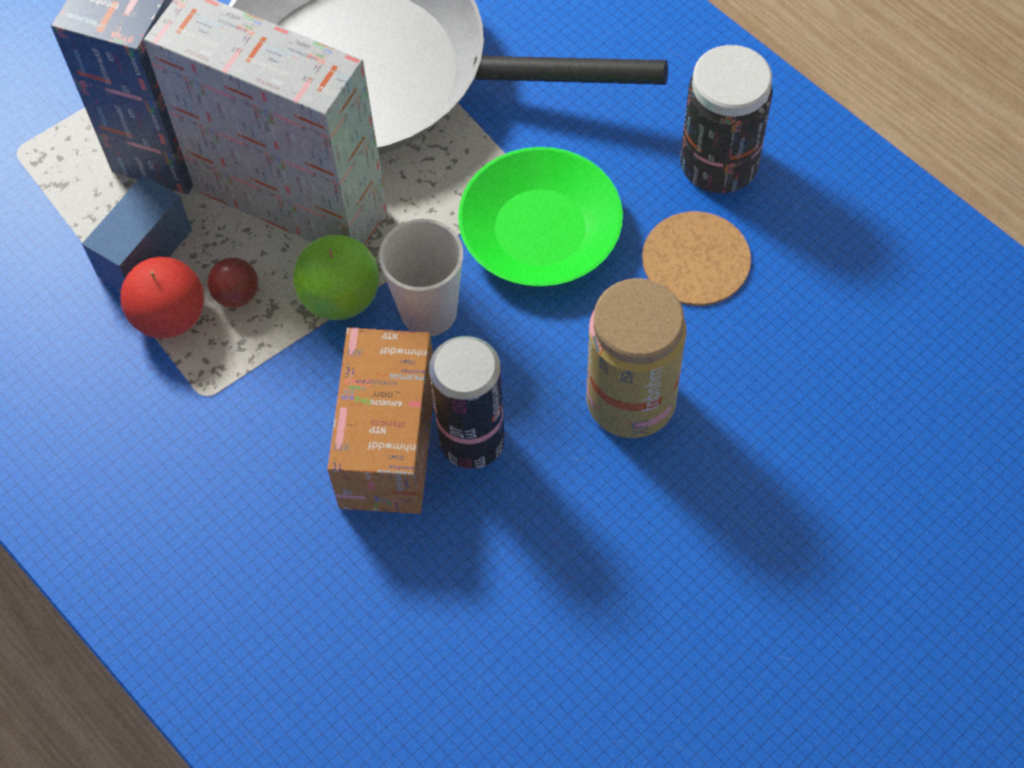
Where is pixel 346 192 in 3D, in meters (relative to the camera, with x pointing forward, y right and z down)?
(1.338, -0.135, -0.156)

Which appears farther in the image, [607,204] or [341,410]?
[607,204]

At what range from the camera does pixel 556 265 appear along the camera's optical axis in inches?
55.52

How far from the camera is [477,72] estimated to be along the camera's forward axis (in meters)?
1.464

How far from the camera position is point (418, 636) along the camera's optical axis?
126.9 cm

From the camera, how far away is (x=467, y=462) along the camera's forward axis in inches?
51.84

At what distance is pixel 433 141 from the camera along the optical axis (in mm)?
1479

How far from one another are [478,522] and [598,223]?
29.1 cm

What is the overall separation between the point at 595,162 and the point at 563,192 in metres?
0.046

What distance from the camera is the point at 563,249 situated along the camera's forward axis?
1419 mm

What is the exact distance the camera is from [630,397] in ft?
4.169

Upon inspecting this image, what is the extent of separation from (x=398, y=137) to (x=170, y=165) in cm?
20.3

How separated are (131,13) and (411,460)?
41.7 centimetres

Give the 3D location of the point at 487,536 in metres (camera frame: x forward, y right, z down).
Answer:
(1.305, -0.019, 0.121)

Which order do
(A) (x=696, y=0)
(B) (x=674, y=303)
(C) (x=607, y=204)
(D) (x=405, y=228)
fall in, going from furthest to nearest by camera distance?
(A) (x=696, y=0) → (C) (x=607, y=204) → (D) (x=405, y=228) → (B) (x=674, y=303)

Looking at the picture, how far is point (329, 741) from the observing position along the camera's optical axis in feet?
4.045

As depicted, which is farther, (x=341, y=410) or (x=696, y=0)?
(x=696, y=0)
